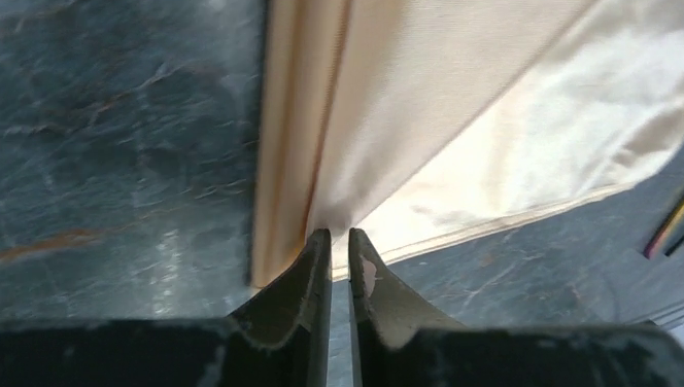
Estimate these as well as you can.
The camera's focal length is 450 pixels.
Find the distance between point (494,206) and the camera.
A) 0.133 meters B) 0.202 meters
B)
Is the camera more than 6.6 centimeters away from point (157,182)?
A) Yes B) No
A)
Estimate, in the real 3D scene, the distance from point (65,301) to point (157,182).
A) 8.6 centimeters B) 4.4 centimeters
B)
